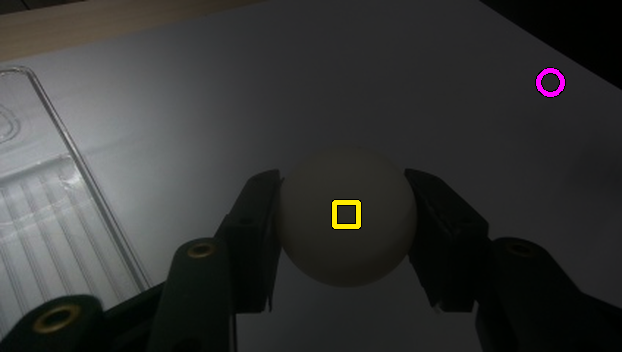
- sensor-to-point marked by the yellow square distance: 2.6 in
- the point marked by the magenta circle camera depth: 15.8 in
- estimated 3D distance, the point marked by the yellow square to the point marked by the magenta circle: 18.3 in
